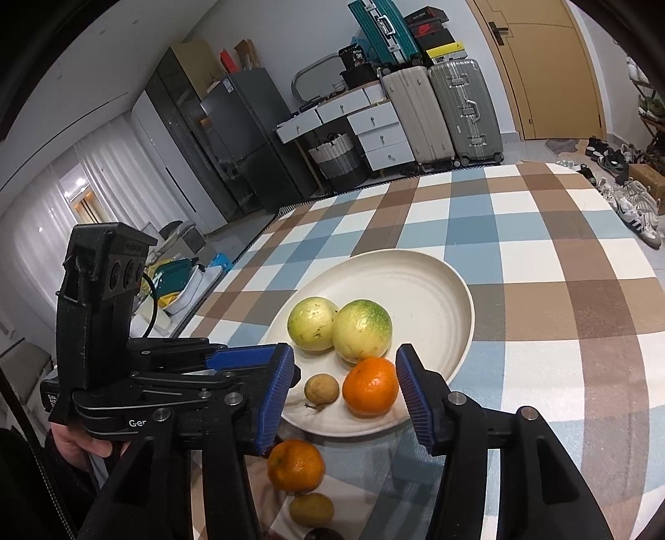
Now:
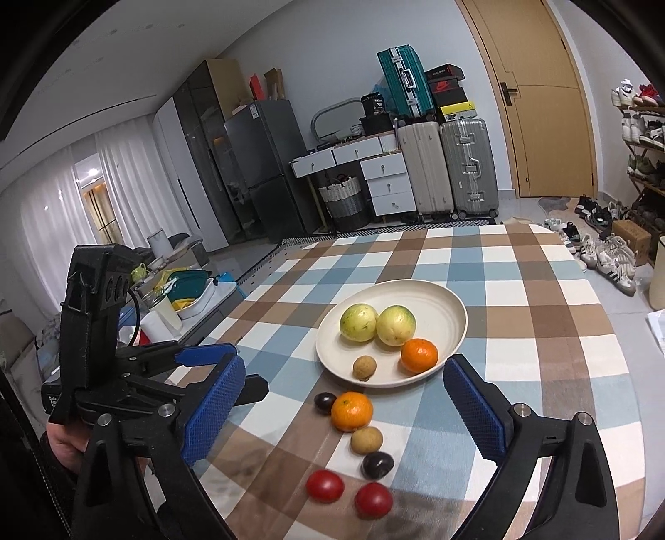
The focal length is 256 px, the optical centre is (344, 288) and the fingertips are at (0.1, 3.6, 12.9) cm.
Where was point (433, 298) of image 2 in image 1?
[423, 274]
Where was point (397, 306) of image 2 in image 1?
[361, 302]
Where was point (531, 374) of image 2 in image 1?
[572, 407]
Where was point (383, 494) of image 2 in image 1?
out of view
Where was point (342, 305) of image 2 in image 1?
[300, 293]
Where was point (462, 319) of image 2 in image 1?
[465, 308]
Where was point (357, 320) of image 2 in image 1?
[305, 326]
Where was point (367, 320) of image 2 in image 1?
[319, 324]
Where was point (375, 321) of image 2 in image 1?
[331, 325]
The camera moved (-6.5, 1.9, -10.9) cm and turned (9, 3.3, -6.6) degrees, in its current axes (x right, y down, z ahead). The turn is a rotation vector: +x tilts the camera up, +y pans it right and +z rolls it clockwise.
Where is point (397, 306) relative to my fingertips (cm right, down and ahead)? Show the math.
Match in image 1: (361, 302)
Lens distortion: small
Without the rotation = (361, 302) rotated by (-9, -3.3, 6.6) degrees = (342, 344)
Parallax in x = 342 - 397 = -55 px
Pixels from centre = 342 - 344 = -2 px
Depth = (focal length * move right - pixels from centre * move ahead) / parallax = (256 * (-6.5) - (-2) * (-10.9)) / (-55) = (-1664 - 21.8) / (-55) = -1685.8 / (-55) = 30.7 cm
Right of the camera = (x - centre x) * depth / focal length = (397 - 344) * 30.7 / 256 = 6.4 cm
Down from the camera = (y - centre y) * depth / focal length = (306 - 288) * 30.7 / 256 = 2.2 cm
From the fingertips = (right, down, depth) - fingertips = (6.4, 2.2, 30.7) - (0.1, 3.6, 12.9) = (6.3, -1.4, 17.8) cm
Is that point where the fingertips would close? no
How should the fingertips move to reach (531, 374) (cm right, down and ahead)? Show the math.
Match in image 1: (572, 407)
Lens distortion: too large to triangulate
Depth ≈ 20.6 cm
Right of the camera ≈ 19.7 cm
Down from the camera ≈ 9.1 cm
From the fingertips = (right, down, depth) - fingertips = (19.7, 9.1, 20.6) - (0.1, 3.6, 12.9) = (19.6, 5.5, 7.7) cm
Is that point where the fingertips would close? no
